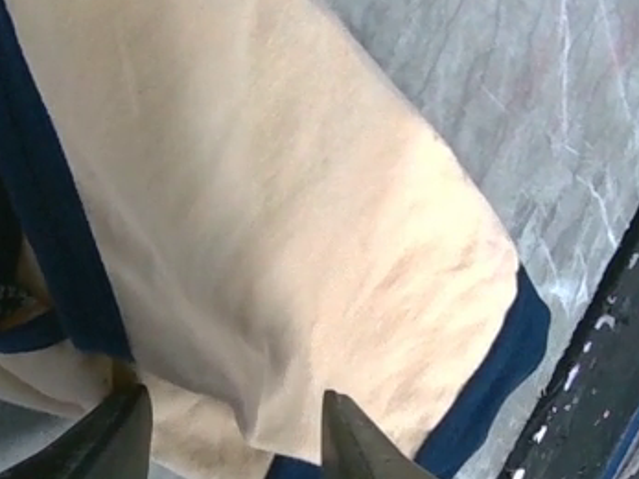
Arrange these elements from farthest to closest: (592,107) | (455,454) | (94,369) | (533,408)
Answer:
(533,408) > (592,107) > (455,454) > (94,369)

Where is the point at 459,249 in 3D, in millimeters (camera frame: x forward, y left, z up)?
(168, -29, -2)

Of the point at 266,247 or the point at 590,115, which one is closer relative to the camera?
the point at 266,247

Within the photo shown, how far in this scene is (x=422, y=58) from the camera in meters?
0.179

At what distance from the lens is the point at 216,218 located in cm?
12.8

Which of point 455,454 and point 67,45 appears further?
point 455,454

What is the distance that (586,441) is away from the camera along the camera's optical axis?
0.286 meters

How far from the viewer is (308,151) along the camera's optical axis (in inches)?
5.44

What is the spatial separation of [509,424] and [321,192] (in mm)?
141

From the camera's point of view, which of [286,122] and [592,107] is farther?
[592,107]

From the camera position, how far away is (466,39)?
0.186m

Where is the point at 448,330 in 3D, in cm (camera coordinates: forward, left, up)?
(17.1, -2.7, -2.0)

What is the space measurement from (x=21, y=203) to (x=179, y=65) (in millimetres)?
31

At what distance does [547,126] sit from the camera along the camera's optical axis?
21.6 centimetres

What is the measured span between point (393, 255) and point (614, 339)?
148 mm

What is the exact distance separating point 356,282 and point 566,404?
146 mm

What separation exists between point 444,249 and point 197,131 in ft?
0.213

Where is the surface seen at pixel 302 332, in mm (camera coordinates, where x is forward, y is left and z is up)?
(147, 3, -17)

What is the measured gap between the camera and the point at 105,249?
0.112 meters

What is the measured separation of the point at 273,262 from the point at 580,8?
119 mm

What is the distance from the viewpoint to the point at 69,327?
0.365 feet

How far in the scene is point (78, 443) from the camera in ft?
0.348

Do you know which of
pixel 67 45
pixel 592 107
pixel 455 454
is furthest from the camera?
pixel 592 107
